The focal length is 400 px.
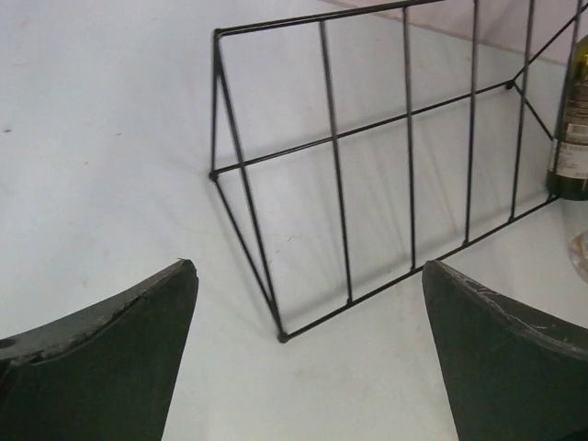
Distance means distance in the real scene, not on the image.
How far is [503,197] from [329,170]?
0.835 feet

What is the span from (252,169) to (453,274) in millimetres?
369

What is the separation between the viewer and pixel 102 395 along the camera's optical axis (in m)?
0.085

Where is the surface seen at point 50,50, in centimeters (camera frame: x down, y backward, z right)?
(-19.8, -46.9, -28.2)

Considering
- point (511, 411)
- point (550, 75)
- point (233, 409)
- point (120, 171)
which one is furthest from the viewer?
point (550, 75)

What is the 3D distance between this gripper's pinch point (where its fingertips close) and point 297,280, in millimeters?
284

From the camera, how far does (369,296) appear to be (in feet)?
1.434

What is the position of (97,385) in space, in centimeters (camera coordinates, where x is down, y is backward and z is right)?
(3.4, -8.3, -4.1)

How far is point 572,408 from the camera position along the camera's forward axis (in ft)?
0.202

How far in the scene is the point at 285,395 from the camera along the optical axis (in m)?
0.383

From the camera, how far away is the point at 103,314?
94 mm

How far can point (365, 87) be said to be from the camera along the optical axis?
557 mm

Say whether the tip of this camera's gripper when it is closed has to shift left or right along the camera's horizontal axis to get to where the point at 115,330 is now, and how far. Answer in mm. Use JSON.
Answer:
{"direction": "left", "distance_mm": 45}

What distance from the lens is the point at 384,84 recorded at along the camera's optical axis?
568 mm

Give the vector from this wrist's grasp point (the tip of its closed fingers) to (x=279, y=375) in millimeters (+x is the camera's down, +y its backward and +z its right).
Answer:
(134, -239, -18)

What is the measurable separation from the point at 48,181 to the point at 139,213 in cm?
9.5

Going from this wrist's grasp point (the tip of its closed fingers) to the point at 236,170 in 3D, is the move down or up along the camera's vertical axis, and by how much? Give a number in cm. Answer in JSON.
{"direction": "up", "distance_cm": 7.6}

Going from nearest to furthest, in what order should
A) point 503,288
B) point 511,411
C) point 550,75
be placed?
point 511,411, point 503,288, point 550,75

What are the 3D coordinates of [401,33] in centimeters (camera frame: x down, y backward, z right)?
(-29.7, -61.8, 17.1)

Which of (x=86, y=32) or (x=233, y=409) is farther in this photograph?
(x=86, y=32)

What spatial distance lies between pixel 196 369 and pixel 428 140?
416mm

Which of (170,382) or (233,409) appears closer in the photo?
(170,382)

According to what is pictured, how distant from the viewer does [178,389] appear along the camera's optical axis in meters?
0.366

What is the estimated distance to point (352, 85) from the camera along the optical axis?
1.816ft

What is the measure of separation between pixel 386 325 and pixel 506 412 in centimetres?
36.1

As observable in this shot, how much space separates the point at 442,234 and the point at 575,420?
1.493 ft

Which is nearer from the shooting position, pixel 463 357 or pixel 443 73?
pixel 463 357
